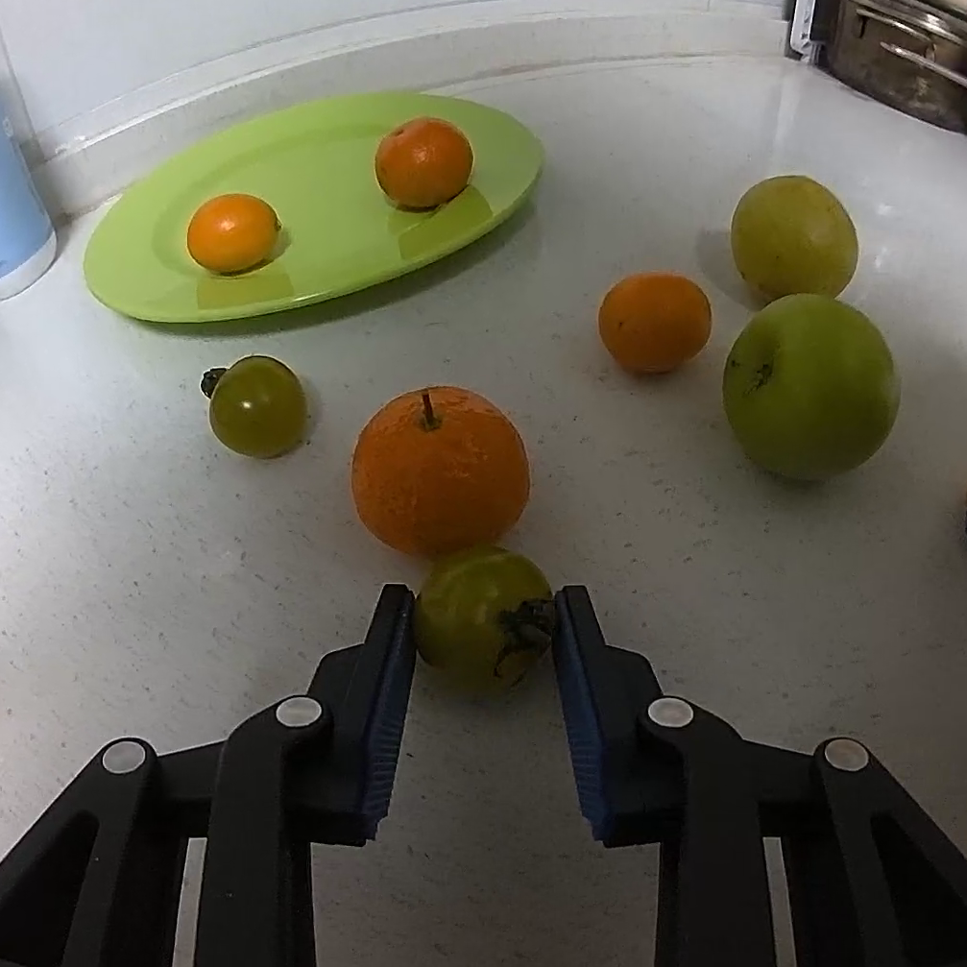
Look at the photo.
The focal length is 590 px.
Does the yellow-green tomato at (487, 604) stay within the width that fits between gripper fingers opened to 6.4 centimetres? yes
Assuming the green plate at (305, 157) stays put, should the yellow-green tomato at (487, 604) be carried down or up in the picture to reach it? up
In image coordinates, is the yellow-green tomato at (487, 604) located right or left of the green plate at (305, 157)? right
depth check: moving the yellow-green tomato at (487, 604) to the green plate at (305, 157), does it go closer to the camera or farther from it? farther
